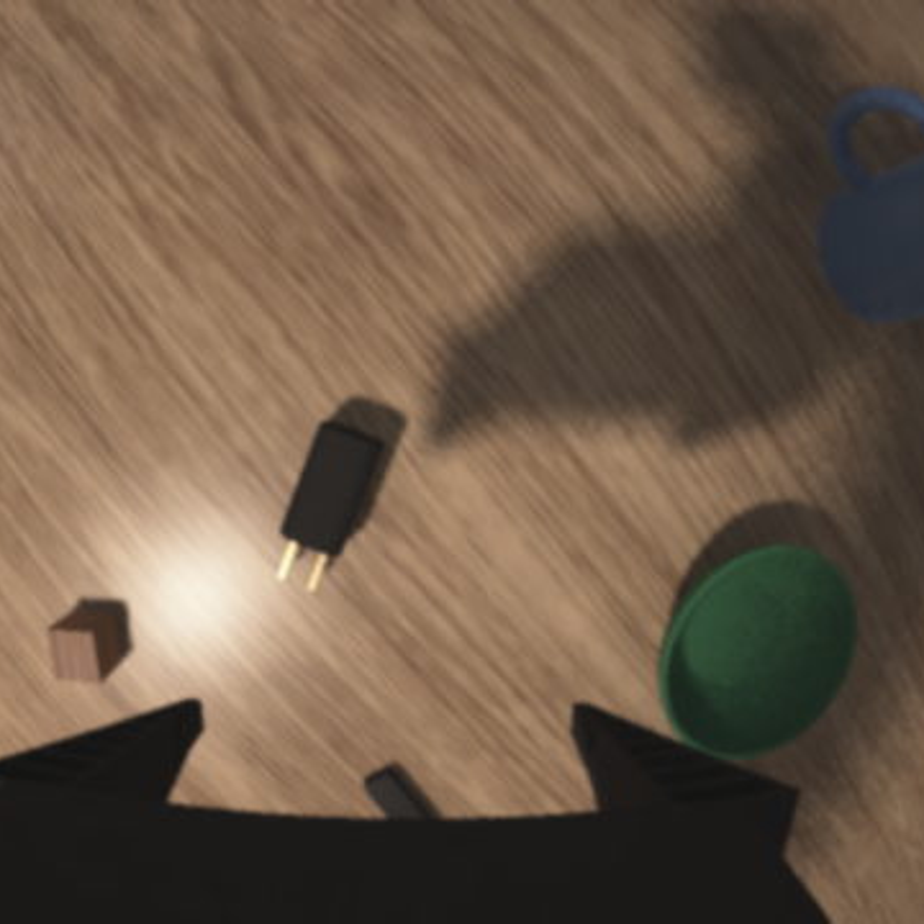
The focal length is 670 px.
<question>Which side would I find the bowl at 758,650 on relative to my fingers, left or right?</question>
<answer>right</answer>
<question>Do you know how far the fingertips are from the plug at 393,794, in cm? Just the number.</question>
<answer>16.3</answer>
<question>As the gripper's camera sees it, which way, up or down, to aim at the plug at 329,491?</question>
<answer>up</answer>
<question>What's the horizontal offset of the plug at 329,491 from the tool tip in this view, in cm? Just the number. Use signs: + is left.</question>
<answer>2.6</answer>
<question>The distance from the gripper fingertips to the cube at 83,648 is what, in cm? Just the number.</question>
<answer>17.6</answer>
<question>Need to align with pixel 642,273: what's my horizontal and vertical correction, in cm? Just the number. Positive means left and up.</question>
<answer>(-10.1, 12.8)</answer>
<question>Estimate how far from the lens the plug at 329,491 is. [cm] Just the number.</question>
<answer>24.5</answer>
